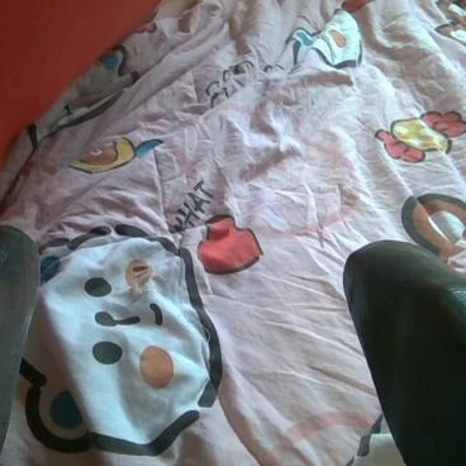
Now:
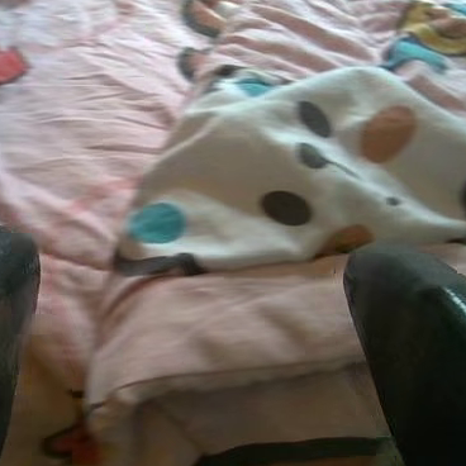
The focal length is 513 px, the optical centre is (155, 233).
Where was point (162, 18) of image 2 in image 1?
[382, 216]
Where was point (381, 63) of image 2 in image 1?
out of view
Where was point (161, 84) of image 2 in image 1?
hidden
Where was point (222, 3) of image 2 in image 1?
[444, 214]
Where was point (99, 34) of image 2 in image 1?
[324, 226]
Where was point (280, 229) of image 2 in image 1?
out of view
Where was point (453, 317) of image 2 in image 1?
on the gripper
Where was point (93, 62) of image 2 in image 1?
[317, 262]
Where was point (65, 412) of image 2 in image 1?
out of view
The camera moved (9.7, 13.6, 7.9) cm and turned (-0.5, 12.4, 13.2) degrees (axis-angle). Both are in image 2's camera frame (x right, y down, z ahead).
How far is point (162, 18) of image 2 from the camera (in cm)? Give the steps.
Same point in image 1: (382, 216)
Lens distortion: small
With the camera's turn undone = (382, 216) rotated by (0.5, -12.4, -13.2) degrees = (251, 177)
Disparity in y = 177 - 18 = 159 px
Pixels from centre = 177 - 233 = -56 px
Depth = (focal length * move down - pixels from centre * move ahead) / disparity = (513 * 13.6 - (-56) * 7.9) / 159 = (6976.8 - (-442.4)) / 159 = 7419.2 / 159 = 46.7 cm
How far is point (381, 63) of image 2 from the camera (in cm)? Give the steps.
Same point in image 1: out of view, so can't triangulate
Depth: about 35.3 cm
